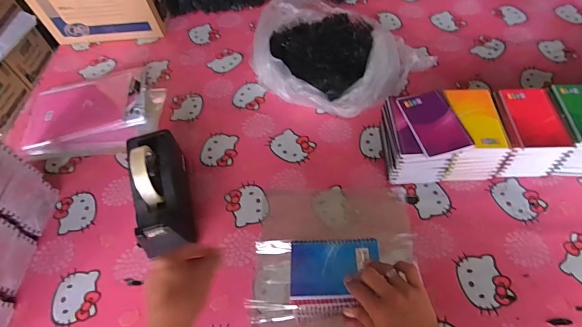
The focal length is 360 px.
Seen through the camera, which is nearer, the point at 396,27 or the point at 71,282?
the point at 71,282

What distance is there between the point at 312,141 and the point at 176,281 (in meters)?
0.400

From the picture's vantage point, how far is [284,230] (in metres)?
0.631

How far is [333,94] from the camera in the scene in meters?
0.736

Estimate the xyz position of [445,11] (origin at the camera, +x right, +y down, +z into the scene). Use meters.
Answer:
(0.420, -0.412, 0.919)

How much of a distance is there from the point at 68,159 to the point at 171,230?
0.368 metres

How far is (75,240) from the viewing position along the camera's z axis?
2.193 ft

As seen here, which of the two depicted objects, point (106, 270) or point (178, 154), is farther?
point (178, 154)

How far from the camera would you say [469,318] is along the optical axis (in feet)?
1.720

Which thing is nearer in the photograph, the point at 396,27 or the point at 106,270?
the point at 106,270

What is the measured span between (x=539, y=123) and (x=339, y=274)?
0.433 metres

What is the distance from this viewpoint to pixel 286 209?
65.4 cm

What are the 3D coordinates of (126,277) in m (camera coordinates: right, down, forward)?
(-0.268, 0.187, 0.613)

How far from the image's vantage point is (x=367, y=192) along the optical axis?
25.67 inches

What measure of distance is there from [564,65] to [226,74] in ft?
2.671

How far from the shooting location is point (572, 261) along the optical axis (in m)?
0.552

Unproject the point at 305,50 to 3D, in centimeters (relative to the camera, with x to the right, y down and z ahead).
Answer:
(3.3, -25.0, 77.5)

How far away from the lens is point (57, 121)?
2.665 feet

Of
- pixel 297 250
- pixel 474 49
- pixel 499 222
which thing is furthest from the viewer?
pixel 474 49

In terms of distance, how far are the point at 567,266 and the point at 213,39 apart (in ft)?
2.993

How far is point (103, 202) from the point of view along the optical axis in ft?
2.320

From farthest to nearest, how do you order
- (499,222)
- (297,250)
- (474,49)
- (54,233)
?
(474,49), (54,233), (499,222), (297,250)
